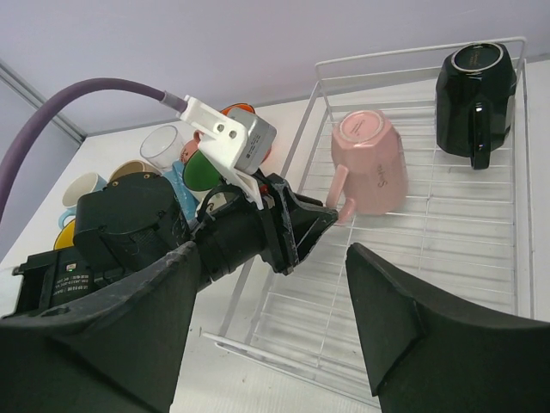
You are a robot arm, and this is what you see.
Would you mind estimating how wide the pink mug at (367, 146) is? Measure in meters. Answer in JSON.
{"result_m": 0.074}

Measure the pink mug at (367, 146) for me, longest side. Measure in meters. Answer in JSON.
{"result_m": 0.123}

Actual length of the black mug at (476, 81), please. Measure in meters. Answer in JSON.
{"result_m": 0.133}

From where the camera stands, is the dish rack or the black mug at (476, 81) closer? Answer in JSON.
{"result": "black mug"}

